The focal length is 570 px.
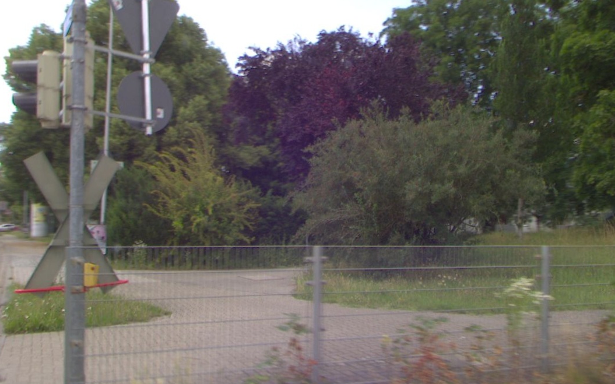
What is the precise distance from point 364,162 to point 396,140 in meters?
0.91

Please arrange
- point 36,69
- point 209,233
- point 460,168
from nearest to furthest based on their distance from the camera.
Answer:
1. point 36,69
2. point 460,168
3. point 209,233

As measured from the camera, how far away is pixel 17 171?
3231 cm

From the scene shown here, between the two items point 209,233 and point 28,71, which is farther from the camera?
point 209,233

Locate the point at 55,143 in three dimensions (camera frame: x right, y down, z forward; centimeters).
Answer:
(-1414, -264, 3185)

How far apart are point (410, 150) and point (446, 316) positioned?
438 centimetres

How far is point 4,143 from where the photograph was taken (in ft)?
104

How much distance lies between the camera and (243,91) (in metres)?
24.8

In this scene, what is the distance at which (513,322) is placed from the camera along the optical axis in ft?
29.3

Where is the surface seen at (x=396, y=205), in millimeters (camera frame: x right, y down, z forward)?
(2070, 300, 13391)

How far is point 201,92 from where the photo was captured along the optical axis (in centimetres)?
3412

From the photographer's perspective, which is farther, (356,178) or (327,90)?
(327,90)

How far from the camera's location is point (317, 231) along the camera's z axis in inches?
533

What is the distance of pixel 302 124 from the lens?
66.9 ft

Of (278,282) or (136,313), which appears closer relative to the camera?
(136,313)

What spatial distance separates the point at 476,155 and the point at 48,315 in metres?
9.34

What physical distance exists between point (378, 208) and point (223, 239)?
6.19 metres

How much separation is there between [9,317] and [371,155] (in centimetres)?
844

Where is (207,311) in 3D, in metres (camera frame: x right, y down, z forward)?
(-1.68, 1.93, 9.49)

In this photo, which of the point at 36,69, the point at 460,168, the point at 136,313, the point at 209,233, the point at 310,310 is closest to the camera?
the point at 36,69

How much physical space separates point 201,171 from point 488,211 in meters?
9.10

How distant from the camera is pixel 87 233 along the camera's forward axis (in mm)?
5150

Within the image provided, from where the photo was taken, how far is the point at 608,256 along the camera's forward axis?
1320 centimetres
